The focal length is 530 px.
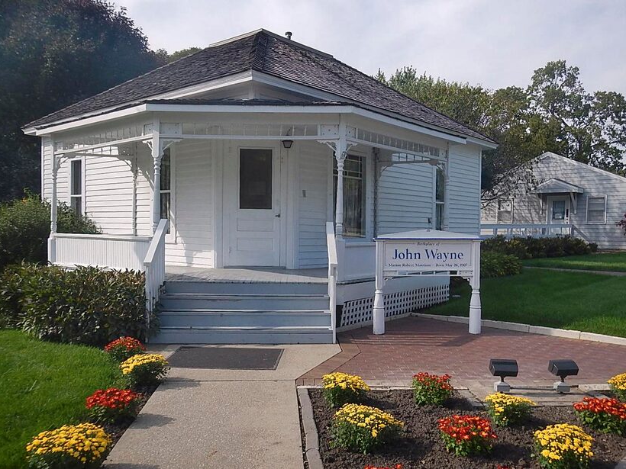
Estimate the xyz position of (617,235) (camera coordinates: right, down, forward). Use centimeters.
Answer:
(1567, 4, 2727)

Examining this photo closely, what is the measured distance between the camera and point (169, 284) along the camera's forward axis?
8.86 m

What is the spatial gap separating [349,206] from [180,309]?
5261 millimetres

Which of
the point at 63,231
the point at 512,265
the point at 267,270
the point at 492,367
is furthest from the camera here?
the point at 512,265

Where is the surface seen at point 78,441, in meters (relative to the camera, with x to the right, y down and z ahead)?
(-1.58, 1.40, 3.58)

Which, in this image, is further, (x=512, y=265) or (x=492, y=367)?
(x=512, y=265)

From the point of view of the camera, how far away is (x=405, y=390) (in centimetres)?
569

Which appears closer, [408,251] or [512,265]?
[408,251]

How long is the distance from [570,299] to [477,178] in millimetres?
7128

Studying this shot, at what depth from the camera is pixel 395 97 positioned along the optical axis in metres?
15.2

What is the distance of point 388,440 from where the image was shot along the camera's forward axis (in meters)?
4.22

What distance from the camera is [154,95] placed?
1091 cm

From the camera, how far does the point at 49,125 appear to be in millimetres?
11813

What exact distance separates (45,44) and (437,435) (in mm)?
26353

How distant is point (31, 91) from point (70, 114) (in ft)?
44.1

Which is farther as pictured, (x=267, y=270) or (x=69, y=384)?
(x=267, y=270)

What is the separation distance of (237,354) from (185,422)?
246cm

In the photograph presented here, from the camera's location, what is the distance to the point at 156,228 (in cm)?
902

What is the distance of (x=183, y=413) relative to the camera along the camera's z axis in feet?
16.3

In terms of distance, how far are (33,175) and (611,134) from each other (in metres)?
46.0

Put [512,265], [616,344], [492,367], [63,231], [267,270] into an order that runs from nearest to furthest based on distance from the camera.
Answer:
[492,367] < [616,344] < [267,270] < [63,231] < [512,265]

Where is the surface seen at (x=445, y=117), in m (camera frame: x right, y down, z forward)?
(4.23, -3.73, 16.90)

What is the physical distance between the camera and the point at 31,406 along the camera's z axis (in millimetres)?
5008
